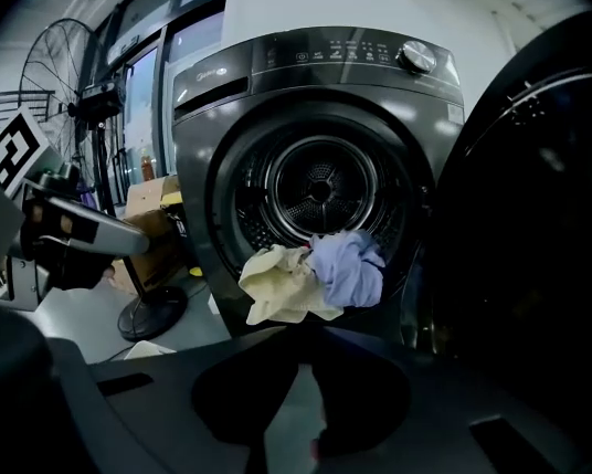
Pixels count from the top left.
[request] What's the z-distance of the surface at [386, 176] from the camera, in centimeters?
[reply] 60.3 centimeters
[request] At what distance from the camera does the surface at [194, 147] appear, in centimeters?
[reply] 28.4 centimeters
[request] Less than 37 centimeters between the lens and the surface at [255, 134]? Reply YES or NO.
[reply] YES
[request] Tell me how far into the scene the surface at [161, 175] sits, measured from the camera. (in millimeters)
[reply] 1408 millimeters
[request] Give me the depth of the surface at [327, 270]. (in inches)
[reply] 12.8 inches
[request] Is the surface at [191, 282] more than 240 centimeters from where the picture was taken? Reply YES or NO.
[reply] NO
